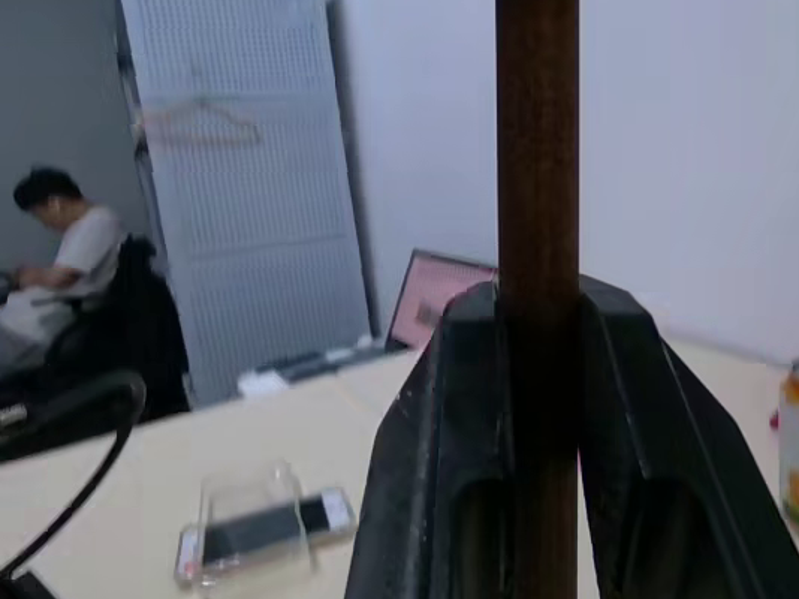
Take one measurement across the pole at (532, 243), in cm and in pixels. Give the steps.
True span ~ 1.1 cm
Edges: (499, 244), (576, 243)
Apparent span = sqrt((576 - 499)**2 + (244 - 243)**2) = 77 px
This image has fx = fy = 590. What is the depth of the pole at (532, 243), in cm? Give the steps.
Distance = focal length * true span / apparent span = 590 * 1.1 / 77 = 8.4 cm
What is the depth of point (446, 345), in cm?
7.3
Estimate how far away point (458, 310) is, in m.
0.08
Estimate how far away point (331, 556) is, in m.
0.40
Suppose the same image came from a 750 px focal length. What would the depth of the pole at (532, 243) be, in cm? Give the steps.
Distance = focal length * true span / apparent span = 750 * 1.1 / 77 = 10.7 cm
